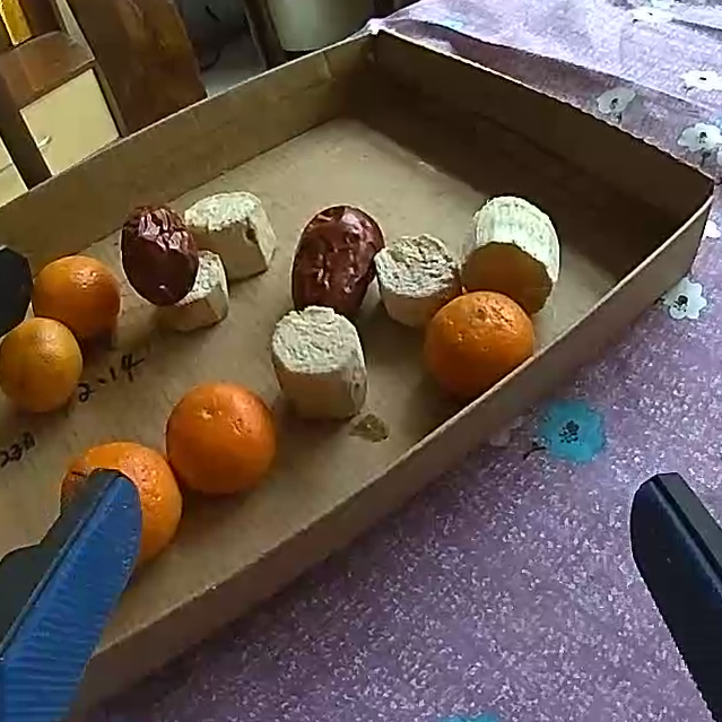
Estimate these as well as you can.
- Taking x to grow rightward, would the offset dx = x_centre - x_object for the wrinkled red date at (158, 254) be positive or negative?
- Positive
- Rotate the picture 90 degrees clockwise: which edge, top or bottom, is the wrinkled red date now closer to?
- Top
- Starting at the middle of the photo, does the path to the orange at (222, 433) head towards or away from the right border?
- Away from
